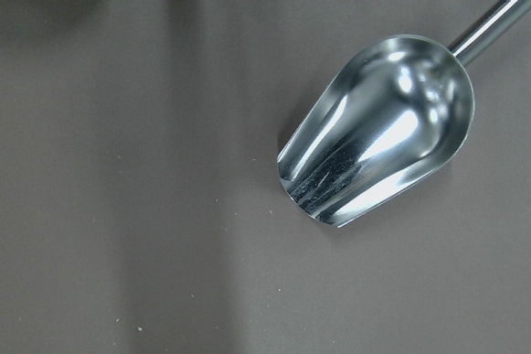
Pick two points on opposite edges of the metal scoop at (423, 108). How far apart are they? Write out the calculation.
Real size ≈ 9.5 cm
Opposite edges: (357, 55), (464, 140)
Size in pixels = √((464 - 357)² + (140 - 55)²) = 137 px
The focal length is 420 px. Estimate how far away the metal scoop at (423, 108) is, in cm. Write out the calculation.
Distance from the camera = focal length · real size / size in pixels = 420 · 9.5 / 137 = 29.1 cm
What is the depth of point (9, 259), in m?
0.340
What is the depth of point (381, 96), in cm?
30.1
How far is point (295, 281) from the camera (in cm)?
34.0
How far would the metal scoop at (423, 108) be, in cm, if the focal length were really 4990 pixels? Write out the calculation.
Distance from the camera = focal length · real size / size in pixels = 4990 · 9.5 / 137 = 346.0 cm
